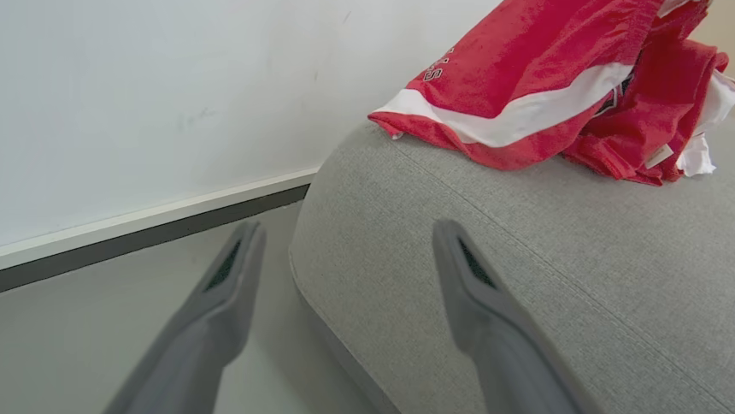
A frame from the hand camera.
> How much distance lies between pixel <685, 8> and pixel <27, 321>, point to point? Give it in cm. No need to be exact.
Around 74 cm
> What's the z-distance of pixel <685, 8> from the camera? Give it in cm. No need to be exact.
Around 35 cm
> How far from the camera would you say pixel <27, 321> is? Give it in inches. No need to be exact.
Around 18 in
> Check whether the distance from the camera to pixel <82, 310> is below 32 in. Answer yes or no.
Yes
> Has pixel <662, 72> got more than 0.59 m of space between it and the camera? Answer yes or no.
No
